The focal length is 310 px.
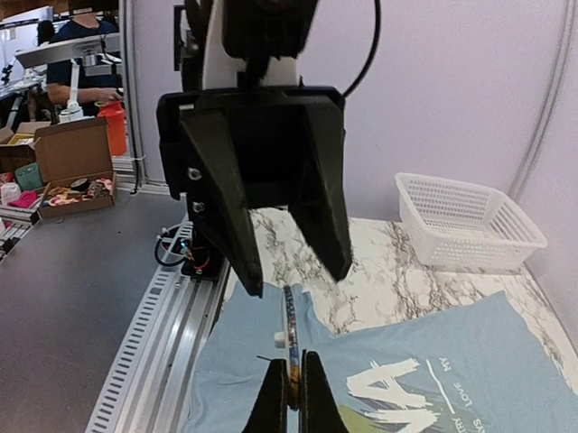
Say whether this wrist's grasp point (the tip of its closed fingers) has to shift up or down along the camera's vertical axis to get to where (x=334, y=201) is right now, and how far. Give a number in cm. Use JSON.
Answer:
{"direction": "up", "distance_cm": 5.7}

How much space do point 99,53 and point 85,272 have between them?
0.632 meters

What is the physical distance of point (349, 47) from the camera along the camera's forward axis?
0.573m

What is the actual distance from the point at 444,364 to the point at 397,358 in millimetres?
82

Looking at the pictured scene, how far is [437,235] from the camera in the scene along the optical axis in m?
0.518

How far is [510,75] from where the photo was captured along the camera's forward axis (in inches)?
21.87

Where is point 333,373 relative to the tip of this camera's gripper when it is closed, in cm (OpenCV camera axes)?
(7.1, 16.6, 29.3)

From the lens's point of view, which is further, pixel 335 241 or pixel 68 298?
pixel 68 298

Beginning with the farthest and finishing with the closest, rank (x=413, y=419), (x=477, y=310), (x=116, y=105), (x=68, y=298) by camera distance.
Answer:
1. (x=116, y=105)
2. (x=477, y=310)
3. (x=68, y=298)
4. (x=413, y=419)

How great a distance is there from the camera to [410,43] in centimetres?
55.5

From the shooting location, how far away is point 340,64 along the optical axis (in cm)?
59.7

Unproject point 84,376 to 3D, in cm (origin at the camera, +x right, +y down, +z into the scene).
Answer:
(-27.7, 22.8, 33.6)

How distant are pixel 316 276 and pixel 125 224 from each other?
419mm

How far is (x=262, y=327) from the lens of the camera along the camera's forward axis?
1.450 feet

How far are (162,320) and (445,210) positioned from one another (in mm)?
713

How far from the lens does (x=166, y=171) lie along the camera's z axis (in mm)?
162

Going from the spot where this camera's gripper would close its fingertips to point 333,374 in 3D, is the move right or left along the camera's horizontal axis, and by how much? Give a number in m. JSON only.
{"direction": "right", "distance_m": 0.070}

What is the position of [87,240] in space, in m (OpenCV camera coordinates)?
(-0.409, 0.055, 0.567)

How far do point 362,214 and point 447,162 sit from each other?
26.4 centimetres

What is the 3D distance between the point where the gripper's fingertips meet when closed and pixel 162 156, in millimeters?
121

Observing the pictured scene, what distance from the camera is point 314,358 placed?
3.44 inches

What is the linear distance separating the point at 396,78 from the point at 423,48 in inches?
3.76

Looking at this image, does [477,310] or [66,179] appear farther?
[66,179]

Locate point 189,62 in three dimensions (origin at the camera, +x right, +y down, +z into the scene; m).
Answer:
(-0.077, -0.127, 0.233)

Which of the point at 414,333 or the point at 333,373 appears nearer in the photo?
the point at 333,373

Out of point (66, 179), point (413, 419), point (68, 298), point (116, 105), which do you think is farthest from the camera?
point (116, 105)

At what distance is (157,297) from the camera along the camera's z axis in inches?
18.77
